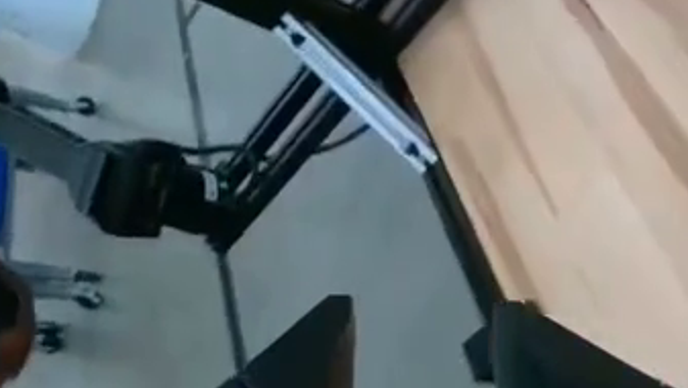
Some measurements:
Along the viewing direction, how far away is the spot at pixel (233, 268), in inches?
93.3in

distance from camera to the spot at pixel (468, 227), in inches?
17.7in

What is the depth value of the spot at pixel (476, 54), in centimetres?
47.9cm

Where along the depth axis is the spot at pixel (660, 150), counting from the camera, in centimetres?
35.4cm

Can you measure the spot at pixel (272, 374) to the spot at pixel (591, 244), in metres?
0.335m

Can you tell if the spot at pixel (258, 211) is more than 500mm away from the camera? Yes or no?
Yes

